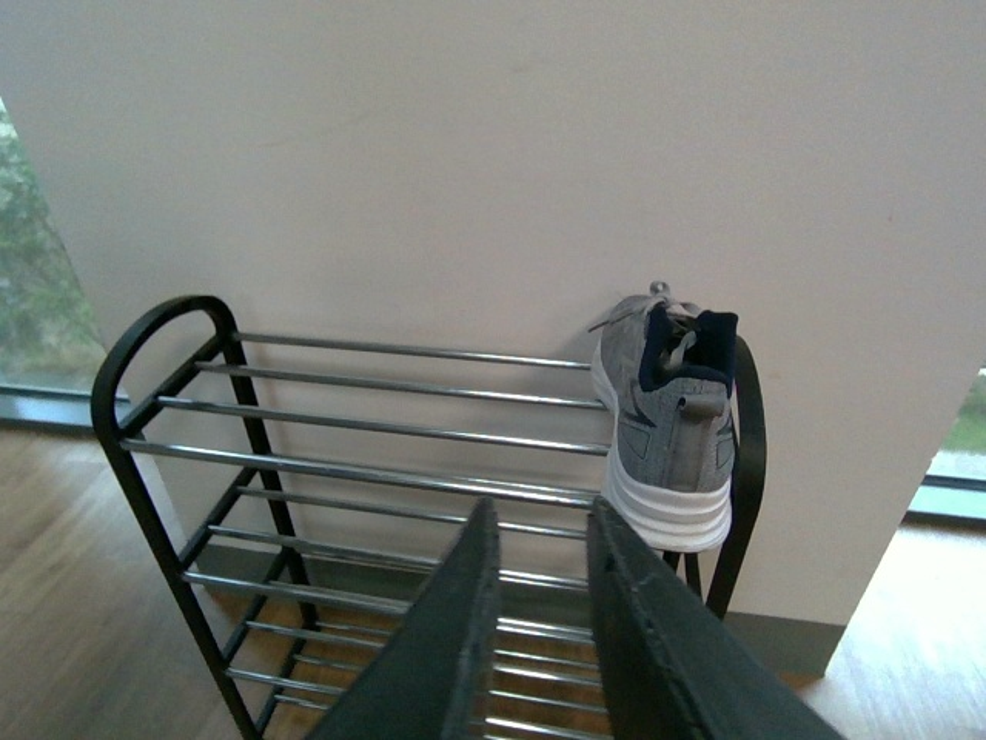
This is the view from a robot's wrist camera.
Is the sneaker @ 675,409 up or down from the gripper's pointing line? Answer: Down.
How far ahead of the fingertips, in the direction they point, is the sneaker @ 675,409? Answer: 7.6 in.
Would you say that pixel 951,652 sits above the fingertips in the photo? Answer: No.
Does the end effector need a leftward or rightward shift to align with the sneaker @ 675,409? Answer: Right.
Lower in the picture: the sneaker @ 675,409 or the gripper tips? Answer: The gripper tips.
